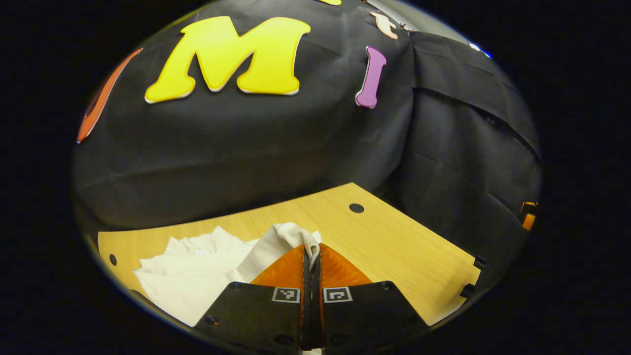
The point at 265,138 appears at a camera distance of 34.1 cm.
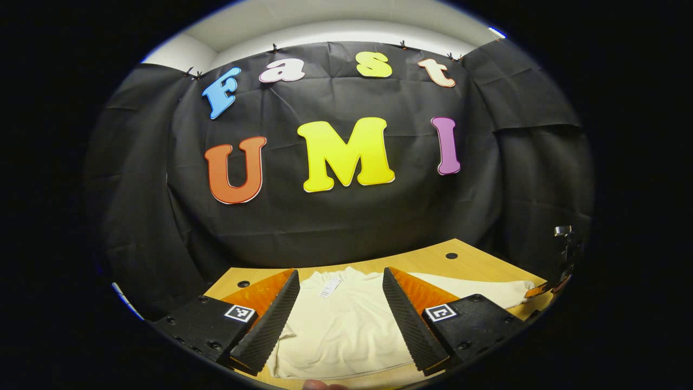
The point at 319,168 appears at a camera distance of 59.1 cm.
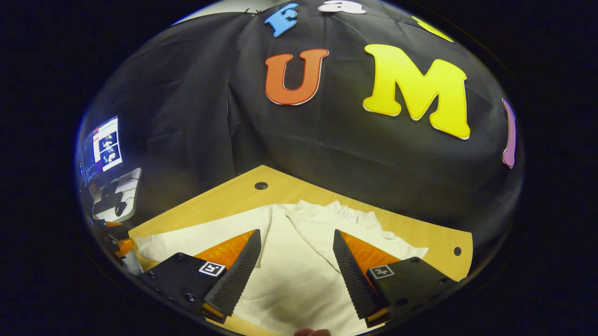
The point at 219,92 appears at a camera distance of 61.9 cm.
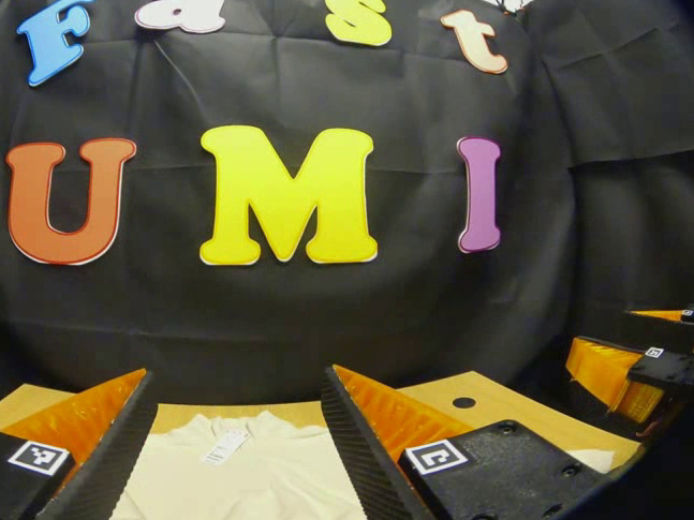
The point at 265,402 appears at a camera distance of 63.3 cm.
